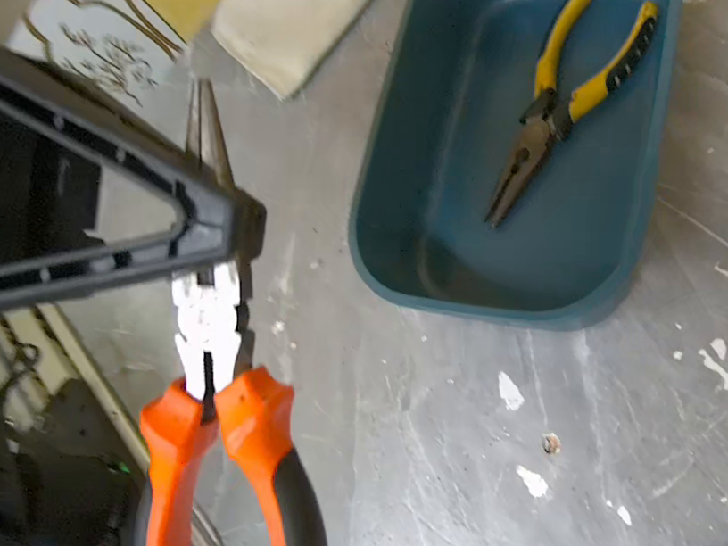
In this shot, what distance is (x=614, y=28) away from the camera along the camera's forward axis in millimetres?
367

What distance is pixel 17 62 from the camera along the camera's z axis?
0.155m

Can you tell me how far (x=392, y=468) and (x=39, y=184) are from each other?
9.99 inches

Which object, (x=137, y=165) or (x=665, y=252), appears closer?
(x=137, y=165)

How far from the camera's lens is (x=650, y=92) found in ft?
1.120

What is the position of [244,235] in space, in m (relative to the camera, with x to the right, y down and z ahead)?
(-0.027, -0.008, 0.151)

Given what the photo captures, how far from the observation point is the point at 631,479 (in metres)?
0.288

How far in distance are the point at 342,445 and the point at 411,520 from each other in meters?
0.063

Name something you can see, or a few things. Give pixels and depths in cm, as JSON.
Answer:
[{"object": "orange-handled pliers", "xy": [268, 432], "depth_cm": 15.1}]

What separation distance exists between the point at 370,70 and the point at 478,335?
216 millimetres

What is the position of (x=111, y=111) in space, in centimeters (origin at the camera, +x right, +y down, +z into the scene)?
(-5.8, -3.6, 15.8)

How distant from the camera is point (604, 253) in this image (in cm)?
32.7

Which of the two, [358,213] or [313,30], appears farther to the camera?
[313,30]

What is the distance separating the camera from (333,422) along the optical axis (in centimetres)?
38.7

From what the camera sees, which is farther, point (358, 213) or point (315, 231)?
point (315, 231)

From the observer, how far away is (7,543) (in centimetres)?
35.8

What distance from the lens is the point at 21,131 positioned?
15.7cm

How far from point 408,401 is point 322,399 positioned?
0.200ft
